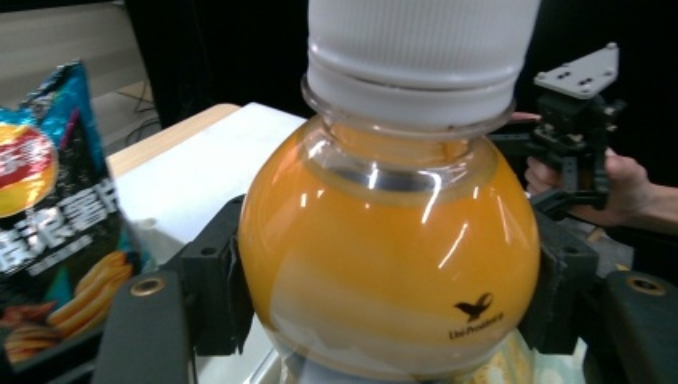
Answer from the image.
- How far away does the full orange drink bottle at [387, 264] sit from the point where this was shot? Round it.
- 6cm
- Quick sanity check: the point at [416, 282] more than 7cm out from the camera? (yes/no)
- no
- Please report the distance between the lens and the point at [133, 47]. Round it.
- 164cm
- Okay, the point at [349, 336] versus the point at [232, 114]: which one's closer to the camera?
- the point at [349, 336]
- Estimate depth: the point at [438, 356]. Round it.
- 6cm
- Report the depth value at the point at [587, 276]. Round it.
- 7cm
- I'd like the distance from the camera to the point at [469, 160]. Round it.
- 6cm
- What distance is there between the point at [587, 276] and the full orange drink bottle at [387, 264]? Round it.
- 5cm
